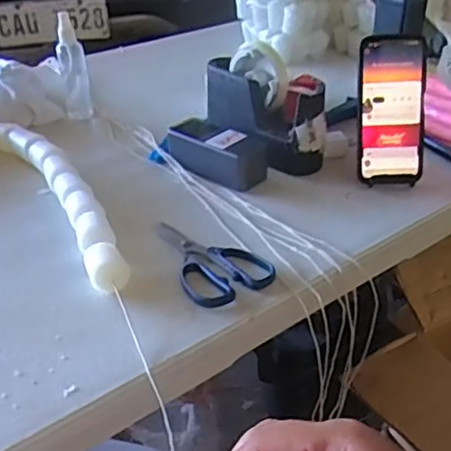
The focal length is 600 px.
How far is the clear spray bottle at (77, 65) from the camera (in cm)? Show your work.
Opposite edges: (62, 10), (82, 120)
Real span parallel to the image plane ≈ 15.9 cm
Span in the image = √((82 - 62)² + (120 - 10)²) = 112 px
Depth = focal length · real span / span in the image = 600 · 15.9 / 112 = 85.2 cm
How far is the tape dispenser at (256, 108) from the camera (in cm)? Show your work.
Opposite edges: (167, 131), (326, 130)
Real span parallel to the image plane ≈ 20.1 cm
Span in the image = √((326 - 167)² + (131 - 130)²) = 159 px
Depth = focal length · real span / span in the image = 600 · 20.1 / 159 = 75.8 cm
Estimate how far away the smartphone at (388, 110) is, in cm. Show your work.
Opposite edges: (393, 35), (388, 183)
Real span parallel to the image plane ≈ 17.6 cm
Span in the image = √((393 - 388)² + (183 - 35)²) = 148 px
Depth = focal length · real span / span in the image = 600 · 17.6 / 148 = 71.4 cm
